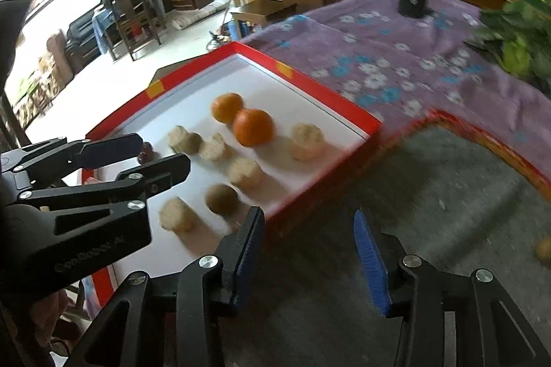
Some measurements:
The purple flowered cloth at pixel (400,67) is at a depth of 29.4 centimetres.
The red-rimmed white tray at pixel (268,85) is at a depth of 28.3 centimetres.
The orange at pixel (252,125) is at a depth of 19.9 centimetres.
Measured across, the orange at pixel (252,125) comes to 3.6 centimetres.
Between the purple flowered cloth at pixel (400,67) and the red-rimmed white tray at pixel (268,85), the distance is 17.0 centimetres.
